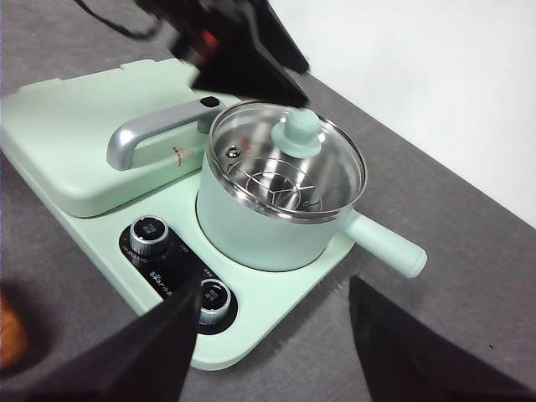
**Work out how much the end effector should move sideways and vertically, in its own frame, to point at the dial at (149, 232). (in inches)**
left by 4.4 in; down by 3.1 in

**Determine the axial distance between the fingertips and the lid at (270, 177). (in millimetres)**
285 mm

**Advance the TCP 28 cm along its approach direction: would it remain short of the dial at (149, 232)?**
no

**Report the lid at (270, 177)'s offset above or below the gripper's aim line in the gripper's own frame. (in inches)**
down by 2.1 in

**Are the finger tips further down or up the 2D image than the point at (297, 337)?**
up

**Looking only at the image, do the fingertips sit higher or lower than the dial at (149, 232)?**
lower

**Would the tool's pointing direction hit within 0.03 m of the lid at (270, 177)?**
no

